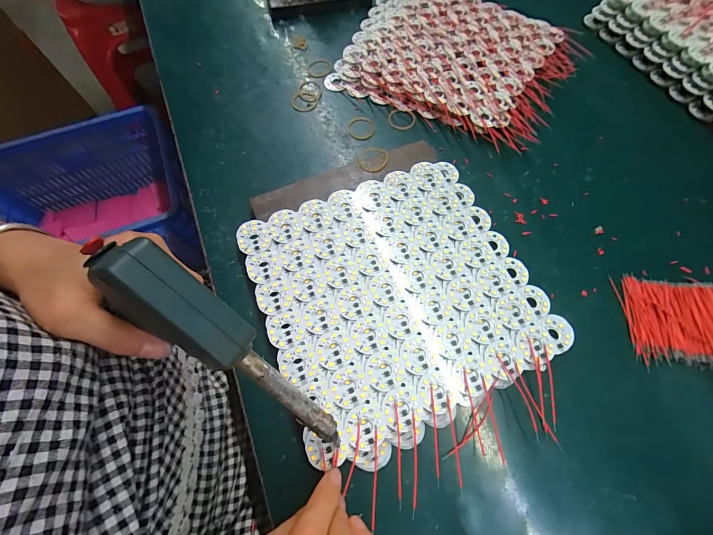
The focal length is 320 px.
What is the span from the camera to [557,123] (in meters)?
0.37

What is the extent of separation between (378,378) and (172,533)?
21.4 cm

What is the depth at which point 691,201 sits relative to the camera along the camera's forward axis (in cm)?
34.1

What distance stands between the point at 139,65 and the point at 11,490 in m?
1.52

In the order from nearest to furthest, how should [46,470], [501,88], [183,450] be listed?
[46,470] < [183,450] < [501,88]

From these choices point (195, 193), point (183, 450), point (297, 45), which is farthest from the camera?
point (297, 45)

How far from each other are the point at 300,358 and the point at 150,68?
4.741 ft

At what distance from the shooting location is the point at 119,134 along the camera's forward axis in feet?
3.12

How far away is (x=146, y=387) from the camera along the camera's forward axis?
0.28 metres

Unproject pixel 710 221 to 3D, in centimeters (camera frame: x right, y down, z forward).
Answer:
(36.4, -4.8, 33.4)

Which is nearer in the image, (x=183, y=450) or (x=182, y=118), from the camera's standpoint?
(x=183, y=450)

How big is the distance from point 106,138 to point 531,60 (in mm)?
1109

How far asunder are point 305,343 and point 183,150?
10.59 inches

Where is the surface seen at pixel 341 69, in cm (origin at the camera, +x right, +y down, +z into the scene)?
(-1.8, -25.0, 40.9)

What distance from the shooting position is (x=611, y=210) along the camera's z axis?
1.102 ft

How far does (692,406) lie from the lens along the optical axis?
264mm

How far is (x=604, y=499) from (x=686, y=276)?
0.722 feet

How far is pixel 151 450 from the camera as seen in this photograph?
0.27m

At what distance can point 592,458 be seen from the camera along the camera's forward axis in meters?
0.25

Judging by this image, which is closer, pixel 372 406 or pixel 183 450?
pixel 372 406

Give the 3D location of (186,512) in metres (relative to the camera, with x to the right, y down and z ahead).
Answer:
(-0.144, 0.208, 0.275)

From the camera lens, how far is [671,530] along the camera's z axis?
0.753 feet

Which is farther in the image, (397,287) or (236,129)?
(236,129)
